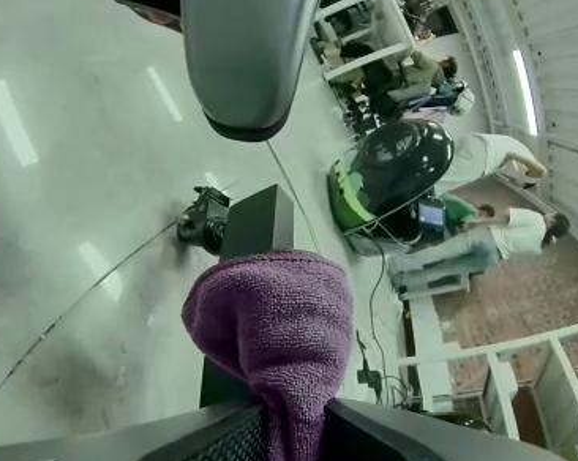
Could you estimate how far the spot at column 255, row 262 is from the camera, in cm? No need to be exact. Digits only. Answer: 10
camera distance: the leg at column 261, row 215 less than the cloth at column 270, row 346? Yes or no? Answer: No.
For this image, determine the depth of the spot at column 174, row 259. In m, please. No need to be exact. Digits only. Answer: 0.22
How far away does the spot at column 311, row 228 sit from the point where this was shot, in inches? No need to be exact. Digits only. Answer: 23
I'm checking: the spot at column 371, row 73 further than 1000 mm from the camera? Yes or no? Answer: Yes.
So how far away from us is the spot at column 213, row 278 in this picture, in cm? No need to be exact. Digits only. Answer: 10
